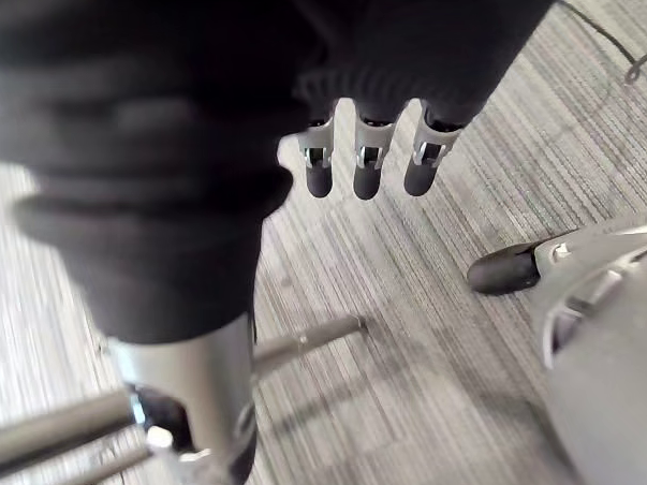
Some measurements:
Operator: What is the range offset of the surface at (x=349, y=405) behind the surface at (x=489, y=352) (cm)? Reply in plain English.
Robot: Roughly 9.6 cm.
Operator: Can you tell how far the surface at (x=270, y=193) is from the camera (cm)? Reply in plain English.
Robot: Estimated at 6.4 cm.
Operator: How far away does the surface at (x=426, y=211) sit from the point where this was shot (cm)? Reply in plain English.
Robot: I'd say 60.0 cm.
Operator: Distance of the surface at (x=447, y=266) relative to the surface at (x=349, y=405) (cm)? Reply in plain English.
Robot: The distance is about 33.2 cm.
Operator: Of the surface at (x=447, y=266) and the surface at (x=413, y=168), which has the smaller depth? Reply in plain English.
Robot: Going with the surface at (x=413, y=168).
